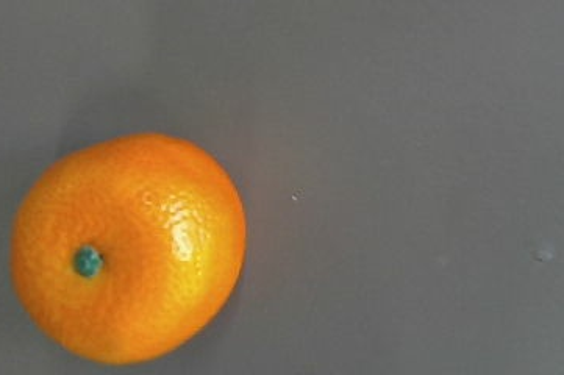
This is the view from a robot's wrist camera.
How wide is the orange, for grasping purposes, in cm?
Around 7 centimeters, I'd say.
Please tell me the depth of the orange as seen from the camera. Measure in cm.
Its depth is about 22 centimeters.
